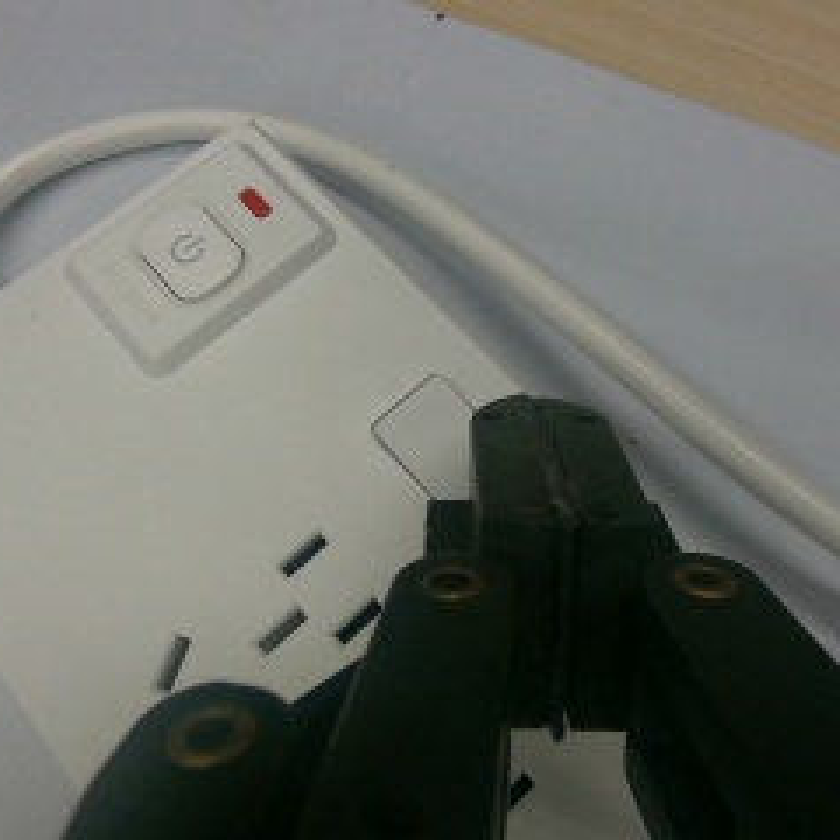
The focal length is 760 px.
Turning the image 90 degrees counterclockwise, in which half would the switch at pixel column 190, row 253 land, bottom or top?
bottom
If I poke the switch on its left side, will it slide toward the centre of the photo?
yes
